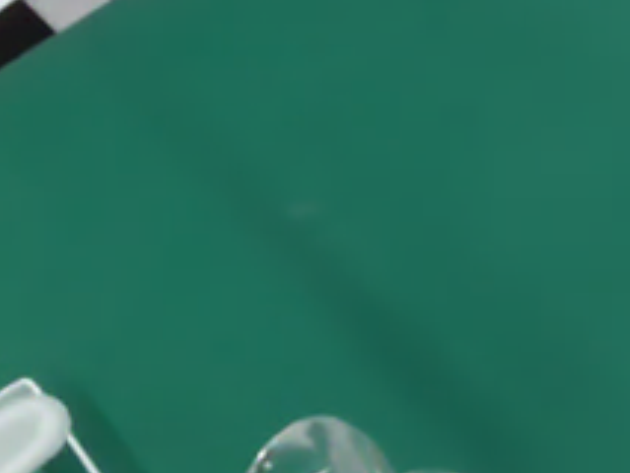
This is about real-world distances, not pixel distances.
Compute the norm of the vector from point (513, 261) to point (241, 430). Answer: Roughly 126 mm
How far into the scene is point (516, 84), counting from the camera? Answer: Roughly 582 mm
Tell me how far it is between point (483, 246) and point (110, 341). Answer: Roughly 153 mm
Please estimate how far point (155, 116) lies from point (516, 84). Answer: Roughly 159 mm
